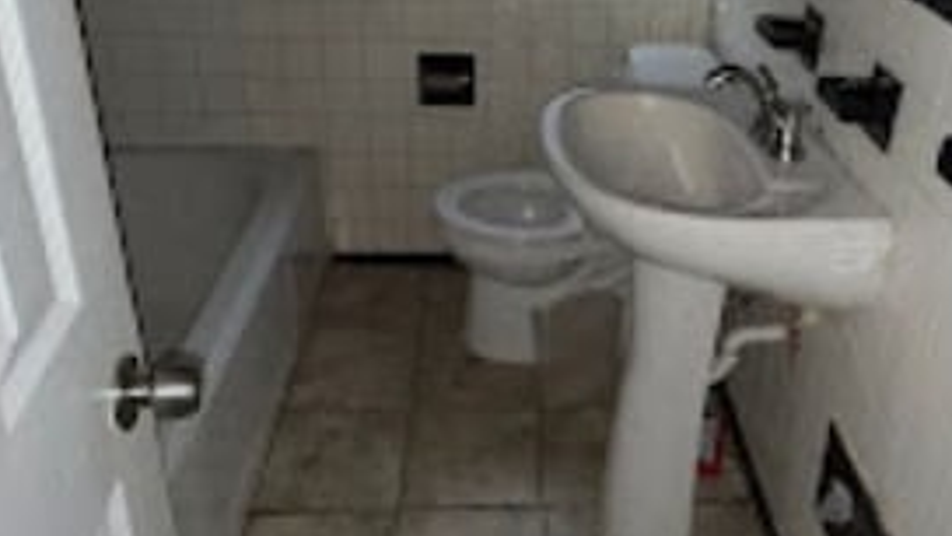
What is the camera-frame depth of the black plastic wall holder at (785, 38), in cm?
165.0
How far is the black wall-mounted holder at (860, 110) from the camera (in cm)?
132.9
